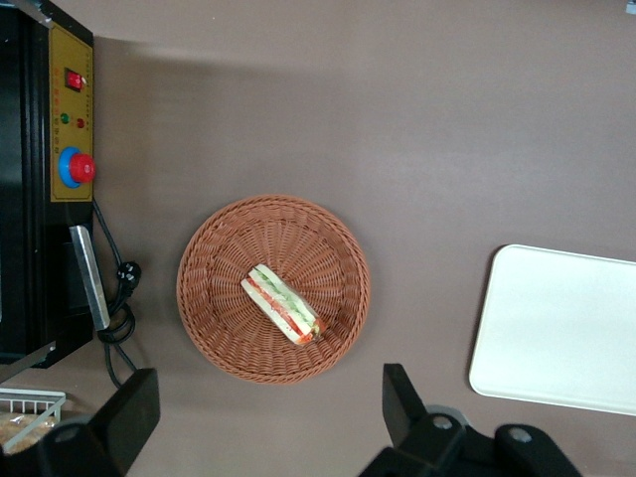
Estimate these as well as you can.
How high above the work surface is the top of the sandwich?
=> 127 millimetres
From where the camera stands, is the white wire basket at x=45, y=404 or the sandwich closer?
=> the sandwich
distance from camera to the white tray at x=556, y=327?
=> 655 millimetres
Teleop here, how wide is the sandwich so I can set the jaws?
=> 54 millimetres
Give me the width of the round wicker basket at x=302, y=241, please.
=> 293 millimetres
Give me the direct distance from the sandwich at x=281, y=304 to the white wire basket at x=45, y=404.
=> 465 millimetres
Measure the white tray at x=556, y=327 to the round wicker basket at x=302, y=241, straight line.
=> 458 millimetres
